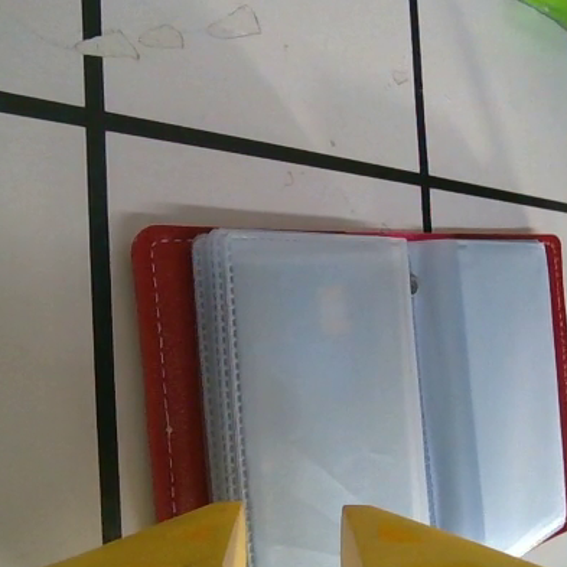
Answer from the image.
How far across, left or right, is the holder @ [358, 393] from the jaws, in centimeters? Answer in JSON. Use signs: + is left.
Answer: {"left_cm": -1.6}
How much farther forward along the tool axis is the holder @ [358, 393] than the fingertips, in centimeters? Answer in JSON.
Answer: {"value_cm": 4.3}
